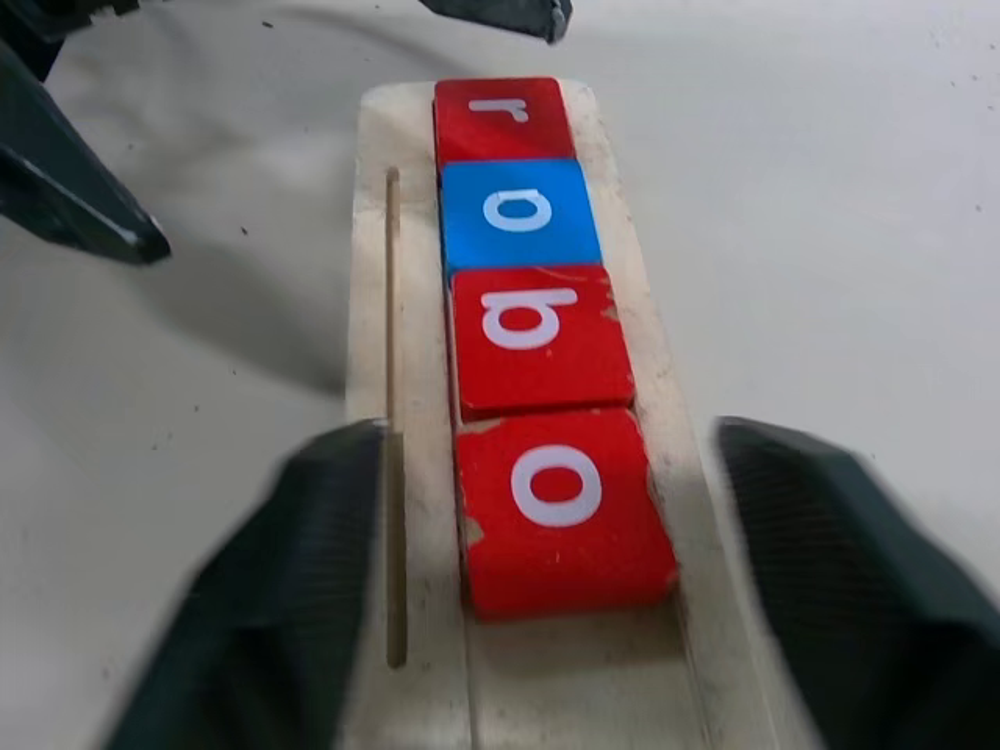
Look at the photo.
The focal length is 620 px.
Q: Suppose the camera sits at the origin with axes x right, y down, z forward. Where, in cm, is the blue tile?
A: (0.4, -3.3, 12.7)
